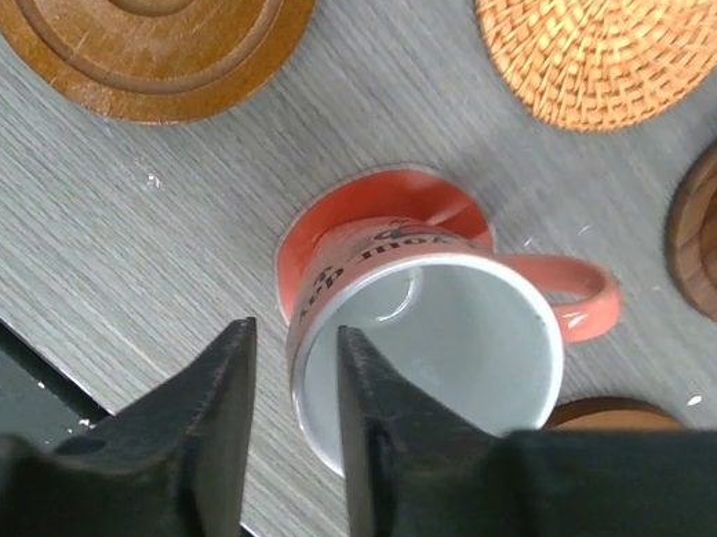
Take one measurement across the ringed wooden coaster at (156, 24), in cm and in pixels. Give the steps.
True span ≈ 9.7 cm
Opposite edges: (0, 30), (304, 30)
Span in the image = 304 - 0 = 304 px
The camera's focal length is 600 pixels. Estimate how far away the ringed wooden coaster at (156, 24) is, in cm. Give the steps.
Distance from the camera = focal length · true span / span in the image = 600 · 9.7 / 304 = 19.1 cm
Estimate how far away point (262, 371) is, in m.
0.245
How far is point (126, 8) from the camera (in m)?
0.193
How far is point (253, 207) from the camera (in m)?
0.224
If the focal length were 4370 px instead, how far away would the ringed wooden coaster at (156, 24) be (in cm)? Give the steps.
Distance from the camera = focal length · true span / span in the image = 4370 · 9.7 / 304 = 139.4 cm
